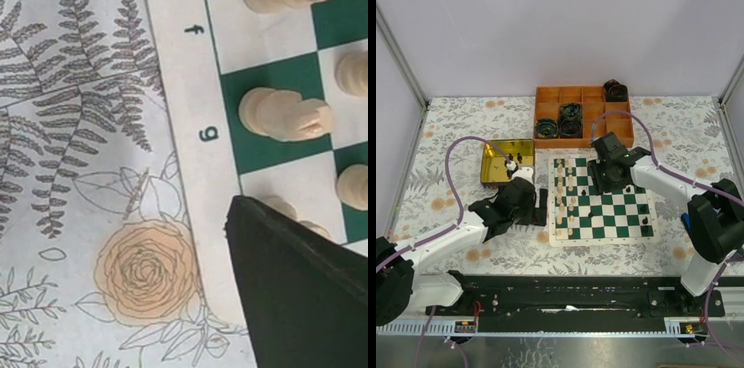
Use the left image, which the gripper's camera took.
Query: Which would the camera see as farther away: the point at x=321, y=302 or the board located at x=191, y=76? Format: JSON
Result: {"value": "board located at x=191, y=76"}
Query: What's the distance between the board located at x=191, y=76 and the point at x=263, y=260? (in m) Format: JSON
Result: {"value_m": 0.097}
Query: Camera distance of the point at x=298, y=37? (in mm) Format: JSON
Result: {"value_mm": 220}
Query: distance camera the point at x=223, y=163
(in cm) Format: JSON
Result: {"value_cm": 22.2}
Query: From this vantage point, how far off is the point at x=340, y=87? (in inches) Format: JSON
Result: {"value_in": 9.0}
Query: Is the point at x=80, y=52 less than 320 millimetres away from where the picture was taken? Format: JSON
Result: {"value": true}
